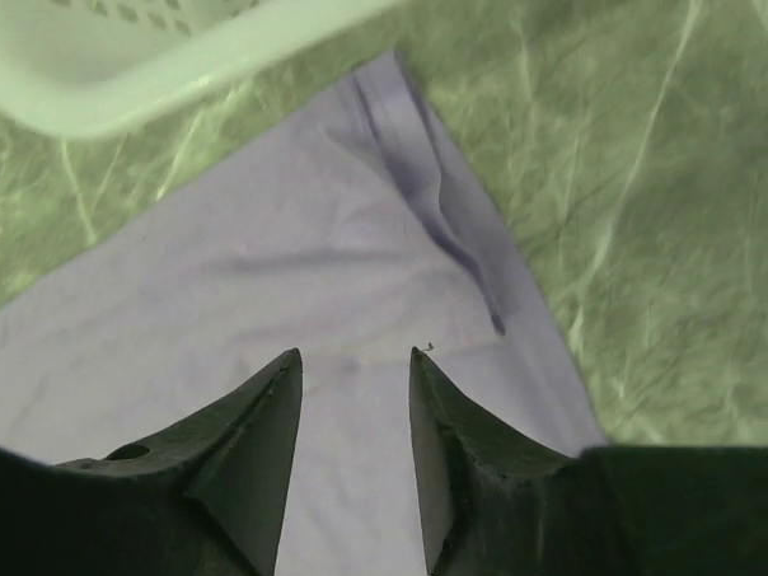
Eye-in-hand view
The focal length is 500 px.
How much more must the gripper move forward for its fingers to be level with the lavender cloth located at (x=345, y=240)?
roughly 92 millimetres
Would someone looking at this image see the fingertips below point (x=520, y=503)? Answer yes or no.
no
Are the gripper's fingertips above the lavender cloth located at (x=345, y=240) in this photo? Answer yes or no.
no
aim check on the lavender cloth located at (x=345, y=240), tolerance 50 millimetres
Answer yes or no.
yes
